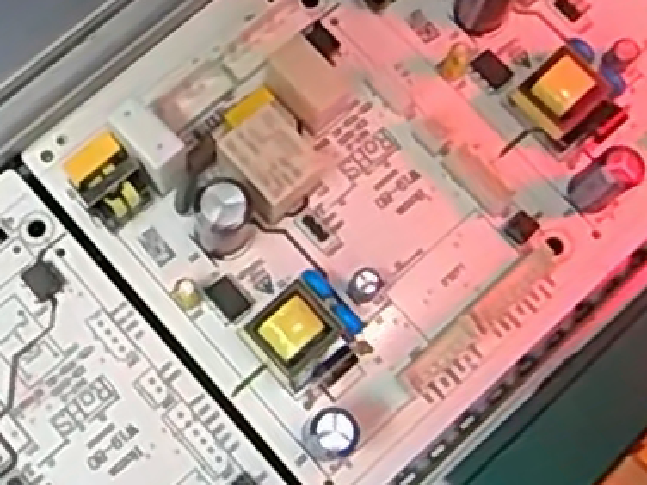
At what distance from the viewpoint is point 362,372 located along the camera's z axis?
0.225 meters

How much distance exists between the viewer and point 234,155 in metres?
0.217

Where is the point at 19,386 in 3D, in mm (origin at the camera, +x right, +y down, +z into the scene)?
(-68, 32, 217)

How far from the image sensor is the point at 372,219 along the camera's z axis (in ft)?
0.763

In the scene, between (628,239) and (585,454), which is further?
(628,239)

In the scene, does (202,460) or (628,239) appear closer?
(202,460)

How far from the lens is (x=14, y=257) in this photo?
22.3cm

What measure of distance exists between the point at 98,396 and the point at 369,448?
0.061 metres

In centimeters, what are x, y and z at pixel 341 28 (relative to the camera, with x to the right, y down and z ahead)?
(0.4, -5.3, 24.3)

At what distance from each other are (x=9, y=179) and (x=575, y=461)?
0.140m

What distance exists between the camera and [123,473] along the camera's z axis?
0.704ft

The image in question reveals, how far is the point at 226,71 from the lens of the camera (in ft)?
0.775

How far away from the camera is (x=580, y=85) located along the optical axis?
0.757ft

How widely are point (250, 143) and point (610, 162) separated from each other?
78 millimetres

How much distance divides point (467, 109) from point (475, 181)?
0.019 m

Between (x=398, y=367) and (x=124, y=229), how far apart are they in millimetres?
70

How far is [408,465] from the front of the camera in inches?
8.92

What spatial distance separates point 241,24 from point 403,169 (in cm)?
5.3

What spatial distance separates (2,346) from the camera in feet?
0.716

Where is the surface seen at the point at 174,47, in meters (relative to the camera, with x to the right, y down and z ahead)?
(-0.036, -0.048, 0.237)
